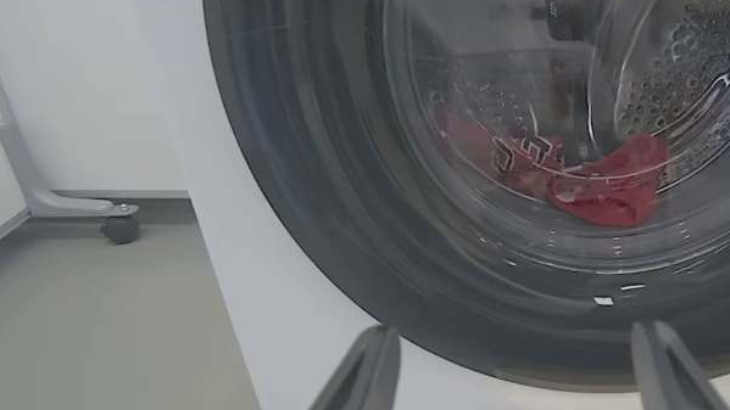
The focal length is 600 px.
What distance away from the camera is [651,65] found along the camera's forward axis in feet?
1.313

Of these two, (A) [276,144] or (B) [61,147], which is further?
(B) [61,147]

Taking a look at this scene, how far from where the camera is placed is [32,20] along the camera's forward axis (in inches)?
41.79

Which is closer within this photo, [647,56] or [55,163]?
[647,56]

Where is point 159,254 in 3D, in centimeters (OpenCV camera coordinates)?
(-34.7, 9.0, 112.4)

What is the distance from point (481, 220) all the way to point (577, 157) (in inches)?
4.40

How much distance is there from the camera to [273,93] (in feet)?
1.151

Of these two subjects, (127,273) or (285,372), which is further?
(127,273)

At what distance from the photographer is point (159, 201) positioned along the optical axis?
1.212 metres

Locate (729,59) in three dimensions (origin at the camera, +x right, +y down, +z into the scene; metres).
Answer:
(0.251, -0.104, 0.378)

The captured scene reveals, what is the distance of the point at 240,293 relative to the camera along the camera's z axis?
0.460 meters

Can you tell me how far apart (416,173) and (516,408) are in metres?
0.221

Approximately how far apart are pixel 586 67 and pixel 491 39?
0.238 ft

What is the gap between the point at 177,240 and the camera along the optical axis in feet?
3.821

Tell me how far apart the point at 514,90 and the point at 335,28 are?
0.462 feet

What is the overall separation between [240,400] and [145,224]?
1.857ft

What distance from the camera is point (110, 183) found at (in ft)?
3.904

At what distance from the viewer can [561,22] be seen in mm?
391

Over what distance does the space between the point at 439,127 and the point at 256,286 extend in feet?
0.573

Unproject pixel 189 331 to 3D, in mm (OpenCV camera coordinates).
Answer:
(-245, 184, 917)

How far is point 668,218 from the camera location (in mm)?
404
